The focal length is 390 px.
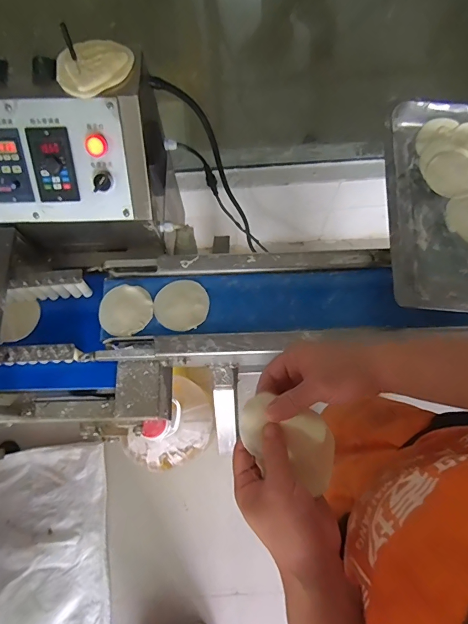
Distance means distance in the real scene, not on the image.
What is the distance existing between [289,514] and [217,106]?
1.549 metres

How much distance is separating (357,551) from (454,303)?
397mm

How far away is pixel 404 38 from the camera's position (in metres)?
1.399

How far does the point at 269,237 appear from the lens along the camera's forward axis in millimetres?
1466

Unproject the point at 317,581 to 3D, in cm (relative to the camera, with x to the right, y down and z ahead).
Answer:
(6.7, 21.8, 31.7)

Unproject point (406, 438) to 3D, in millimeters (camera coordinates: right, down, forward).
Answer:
(228, 167, 518)

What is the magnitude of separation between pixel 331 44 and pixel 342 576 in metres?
1.832

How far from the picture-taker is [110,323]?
2.019 feet

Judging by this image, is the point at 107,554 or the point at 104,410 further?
the point at 107,554

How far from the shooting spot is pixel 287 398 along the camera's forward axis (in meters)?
0.375

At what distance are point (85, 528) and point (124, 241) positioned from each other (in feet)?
3.431

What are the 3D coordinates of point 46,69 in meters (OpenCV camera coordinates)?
(-0.250, -0.323, 0.523)

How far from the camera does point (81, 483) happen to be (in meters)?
1.303

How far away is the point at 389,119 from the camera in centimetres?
66.5

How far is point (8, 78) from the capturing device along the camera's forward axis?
526 millimetres

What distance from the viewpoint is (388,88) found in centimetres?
159.0

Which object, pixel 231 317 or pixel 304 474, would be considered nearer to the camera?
pixel 304 474

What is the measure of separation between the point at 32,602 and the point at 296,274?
136.6cm

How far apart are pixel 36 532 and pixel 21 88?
4.208 ft

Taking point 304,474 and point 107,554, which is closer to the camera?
point 304,474

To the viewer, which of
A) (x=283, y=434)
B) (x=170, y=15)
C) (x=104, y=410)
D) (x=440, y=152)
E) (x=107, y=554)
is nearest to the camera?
(x=283, y=434)

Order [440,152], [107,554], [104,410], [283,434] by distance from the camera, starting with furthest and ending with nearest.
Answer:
[107,554] > [440,152] > [104,410] > [283,434]

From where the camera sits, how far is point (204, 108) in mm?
1517
